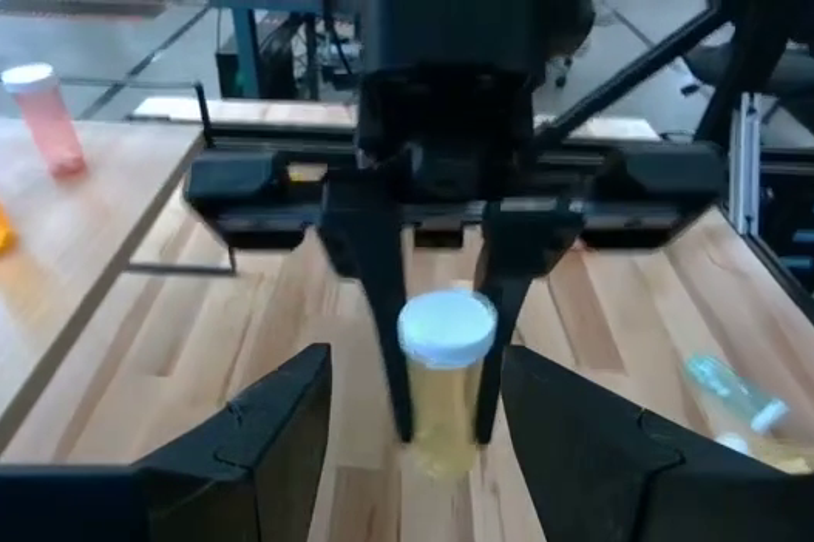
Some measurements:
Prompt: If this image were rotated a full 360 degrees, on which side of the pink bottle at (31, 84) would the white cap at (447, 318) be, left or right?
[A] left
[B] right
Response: B

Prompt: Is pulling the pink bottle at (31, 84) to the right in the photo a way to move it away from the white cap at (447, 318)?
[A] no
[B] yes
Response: A

